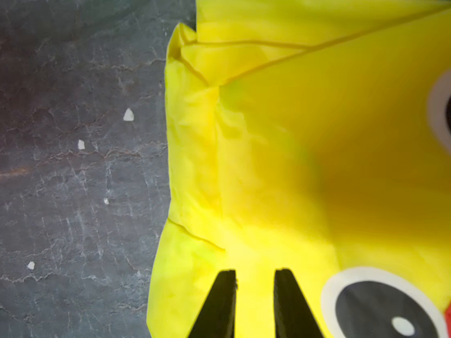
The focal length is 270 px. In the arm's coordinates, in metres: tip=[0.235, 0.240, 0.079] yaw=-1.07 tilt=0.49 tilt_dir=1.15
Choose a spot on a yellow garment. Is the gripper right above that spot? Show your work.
Yellow garment: pixel (316, 179)
Spot straight below the gripper: (282, 228)
Error right in the image ≈ 0.018 m
Error up in the image ≈ 0.026 m
Image right, in the arm's axes = (cos(yaw), sin(yaw)) = (cos(-1.07), sin(-1.07)) = (0.480, -0.877)
Image up, in the arm's axes = (-sin(yaw), cos(yaw)) = (0.877, 0.480)
Move = error right × image right + error up × image up = 0.018 × (0.480, -0.877) + 0.026 × (0.877, 0.480) = (0.031, -0.003) m
Target = tip + move = (0.235, 0.240) + (0.031, -0.003) = (0.266, 0.237) m
Distance to move = √(0.031² + (-0.003)²) = 0.031 m
Lined up (within 0.02 m)? 0.031 ≥ 0.02, so no
